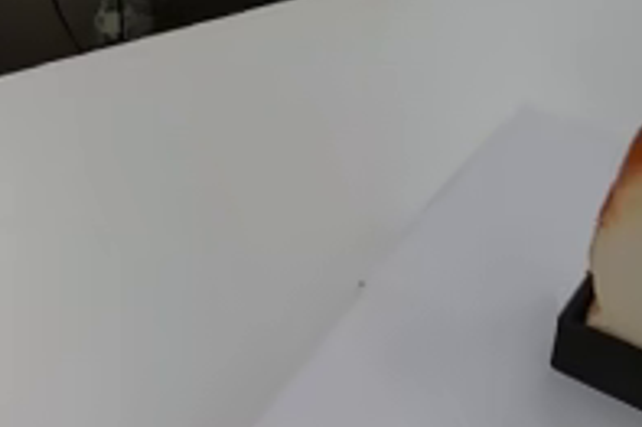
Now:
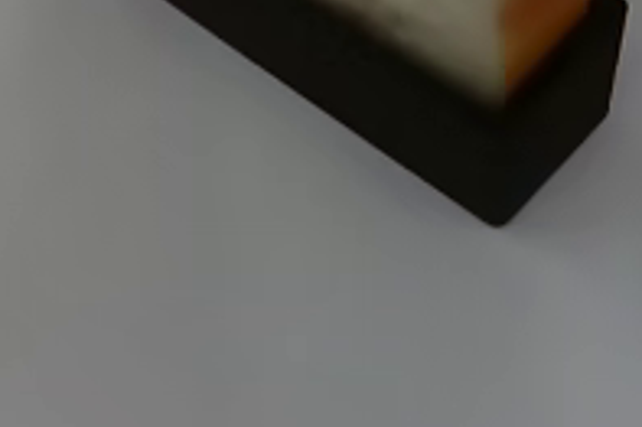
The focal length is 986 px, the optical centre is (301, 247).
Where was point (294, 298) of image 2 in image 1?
out of view
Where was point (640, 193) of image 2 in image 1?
out of view
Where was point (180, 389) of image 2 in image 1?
out of view
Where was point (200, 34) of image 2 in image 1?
out of view
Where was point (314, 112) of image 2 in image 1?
out of view
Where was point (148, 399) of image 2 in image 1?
out of view
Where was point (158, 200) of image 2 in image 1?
out of view
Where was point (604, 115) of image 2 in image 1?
out of view
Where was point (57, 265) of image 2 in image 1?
out of view
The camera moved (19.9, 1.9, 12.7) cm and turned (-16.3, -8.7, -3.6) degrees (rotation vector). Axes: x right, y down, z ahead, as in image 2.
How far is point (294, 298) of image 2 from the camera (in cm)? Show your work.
In image 1: out of view, so can't triangulate
Depth ≈ 17.8 cm
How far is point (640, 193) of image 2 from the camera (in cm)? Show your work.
In image 1: out of view, so can't triangulate
Depth ≈ 17.3 cm
